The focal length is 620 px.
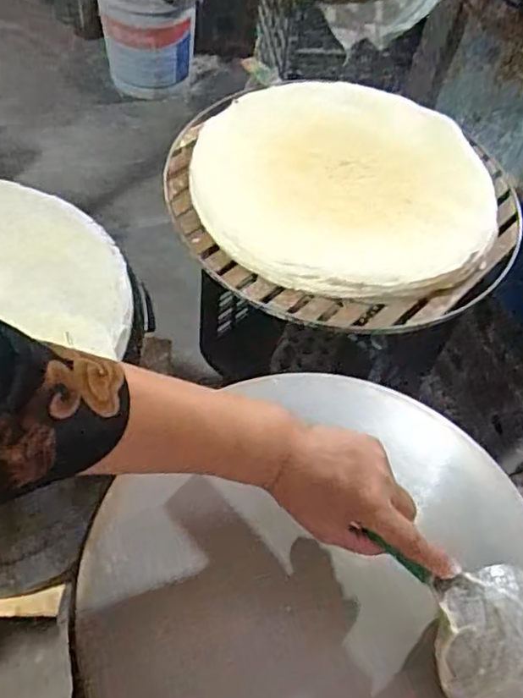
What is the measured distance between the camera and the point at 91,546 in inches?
19.28

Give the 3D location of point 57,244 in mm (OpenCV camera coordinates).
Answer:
(-213, -110, 646)

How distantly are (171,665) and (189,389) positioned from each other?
20.2 centimetres

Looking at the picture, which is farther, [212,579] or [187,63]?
[187,63]

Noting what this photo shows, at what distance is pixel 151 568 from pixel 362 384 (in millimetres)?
242

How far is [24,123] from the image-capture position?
1910 millimetres

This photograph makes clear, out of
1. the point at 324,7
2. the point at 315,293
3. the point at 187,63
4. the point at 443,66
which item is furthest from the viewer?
the point at 187,63

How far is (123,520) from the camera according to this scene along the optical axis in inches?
19.63

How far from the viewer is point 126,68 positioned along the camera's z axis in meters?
1.903

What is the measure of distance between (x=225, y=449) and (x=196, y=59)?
1774mm

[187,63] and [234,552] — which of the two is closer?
[234,552]

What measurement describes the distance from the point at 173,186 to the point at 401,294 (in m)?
0.308

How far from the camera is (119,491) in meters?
0.511

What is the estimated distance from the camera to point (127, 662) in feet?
1.464

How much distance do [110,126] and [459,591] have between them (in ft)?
5.991

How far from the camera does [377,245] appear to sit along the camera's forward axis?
64.6cm

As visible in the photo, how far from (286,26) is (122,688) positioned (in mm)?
937

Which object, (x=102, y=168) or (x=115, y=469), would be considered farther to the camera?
(x=102, y=168)

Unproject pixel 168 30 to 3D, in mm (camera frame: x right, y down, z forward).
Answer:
(-257, -885, 1709)

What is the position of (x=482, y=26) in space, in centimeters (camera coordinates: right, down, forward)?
(32.0, -46.7, 89.4)

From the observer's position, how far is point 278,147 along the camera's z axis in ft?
2.427

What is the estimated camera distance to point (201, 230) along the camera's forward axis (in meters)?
0.709

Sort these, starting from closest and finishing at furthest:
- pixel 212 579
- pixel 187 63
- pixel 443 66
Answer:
pixel 212 579, pixel 443 66, pixel 187 63
